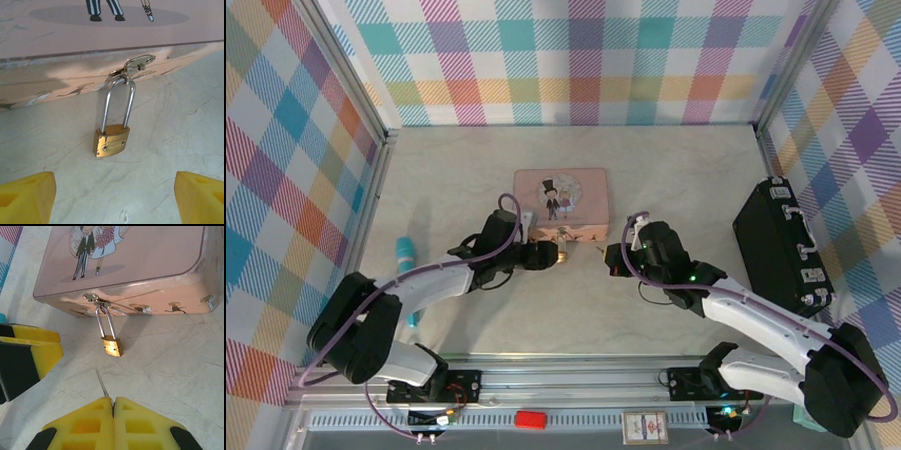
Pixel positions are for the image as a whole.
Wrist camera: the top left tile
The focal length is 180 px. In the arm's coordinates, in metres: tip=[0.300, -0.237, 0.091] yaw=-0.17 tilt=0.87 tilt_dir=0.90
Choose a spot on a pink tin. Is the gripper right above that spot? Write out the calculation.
Pink tin: at (60, 42)
Spot straight below the gripper: (72, 175)
Error right in the image ≈ -0.035 m
Error up in the image ≈ 0.059 m
Image right, in the arm's axes = (cos(yaw), sin(yaw)) = (cos(-0.17), sin(-0.17)) = (0.986, -0.169)
Image up, in the arm's axes = (-sin(yaw), cos(yaw)) = (0.169, 0.986)
Move = error right × image right + error up × image up = -0.035 × (0.986, -0.169) + 0.059 × (0.169, 0.986) = (-0.025, 0.064) m
New position = tip + move = (0.300, -0.237) + (-0.025, 0.064) = (0.275, -0.173) m
Length of the move = √((-0.025)² + 0.064²) = 0.069 m
Lined up (within 0.02 m)? 0.069 ≥ 0.02, so no
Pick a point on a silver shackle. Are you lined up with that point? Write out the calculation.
Silver shackle: at (117, 105)
Spot straight below the gripper: (72, 175)
Error right in the image ≈ 0.042 m
Error up in the image ≈ 0.066 m
Image right, in the arm's axes = (cos(yaw), sin(yaw)) = (cos(-0.17), sin(-0.17)) = (0.986, -0.169)
Image up, in the arm's axes = (-sin(yaw), cos(yaw)) = (0.169, 0.986)
Move = error right × image right + error up × image up = 0.042 × (0.986, -0.169) + 0.066 × (0.169, 0.986) = (0.053, 0.058) m
New position = tip + move = (0.300, -0.237) + (0.053, 0.058) = (0.353, -0.179) m
Length of the move = √(0.053² + 0.058²) = 0.079 m
Lined up (within 0.02 m)? 0.079 ≥ 0.02, so no
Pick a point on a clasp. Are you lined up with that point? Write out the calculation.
Clasp: at (134, 62)
Spot straight below the gripper: (72, 175)
Error right in the image ≈ 0.013 m
Error up in the image ≈ 0.069 m
Image right, in the arm's axes = (cos(yaw), sin(yaw)) = (cos(-0.17), sin(-0.17)) = (0.986, -0.169)
Image up, in the arm's axes = (-sin(yaw), cos(yaw)) = (0.169, 0.986)
Move = error right × image right + error up × image up = 0.013 × (0.986, -0.169) + 0.069 × (0.169, 0.986) = (0.024, 0.066) m
New position = tip + move = (0.300, -0.237) + (0.024, 0.066) = (0.324, -0.171) m
Length of the move = √(0.024² + 0.066²) = 0.070 m
Lined up (within 0.02 m)? 0.070 ≥ 0.02, so no
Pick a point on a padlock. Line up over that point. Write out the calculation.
Padlock: at (112, 140)
Spot straight below the gripper: (72, 175)
Error right in the image ≈ 0.026 m
Error up in the image ≈ 0.028 m
Image right, in the arm's axes = (cos(yaw), sin(yaw)) = (cos(-0.17), sin(-0.17)) = (0.986, -0.169)
Image up, in the arm's axes = (-sin(yaw), cos(yaw)) = (0.169, 0.986)
Move = error right × image right + error up × image up = 0.026 × (0.986, -0.169) + 0.028 × (0.169, 0.986) = (0.030, 0.023) m
New position = tip + move = (0.300, -0.237) + (0.030, 0.023) = (0.330, -0.214) m
Length of the move = √(0.030² + 0.023²) = 0.038 m
Lined up before moving (within 0.02 m)? 0.038 ≥ 0.02, so no
